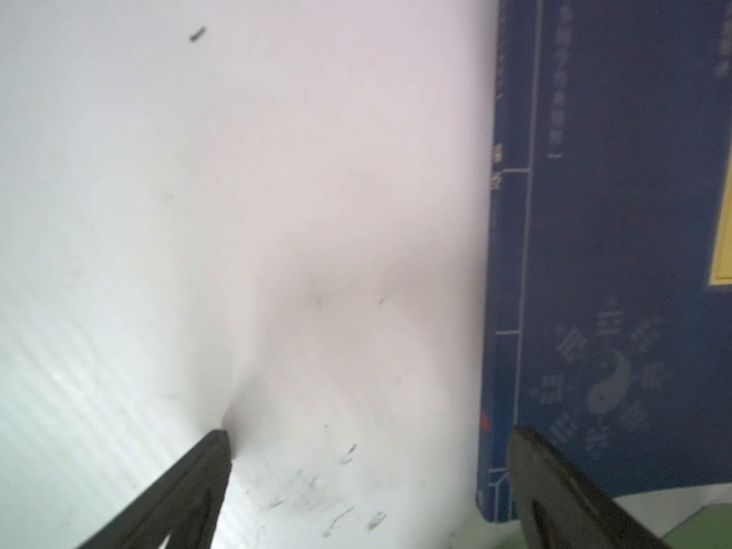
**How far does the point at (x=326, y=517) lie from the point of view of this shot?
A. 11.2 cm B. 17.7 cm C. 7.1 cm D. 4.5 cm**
A

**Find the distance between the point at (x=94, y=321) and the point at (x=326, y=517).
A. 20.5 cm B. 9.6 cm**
B

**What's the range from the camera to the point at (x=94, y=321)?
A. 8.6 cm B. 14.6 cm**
A

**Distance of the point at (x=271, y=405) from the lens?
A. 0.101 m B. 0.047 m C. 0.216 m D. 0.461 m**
A

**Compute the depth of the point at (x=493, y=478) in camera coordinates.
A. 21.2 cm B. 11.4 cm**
B

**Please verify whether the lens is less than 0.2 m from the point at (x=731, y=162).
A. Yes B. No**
A

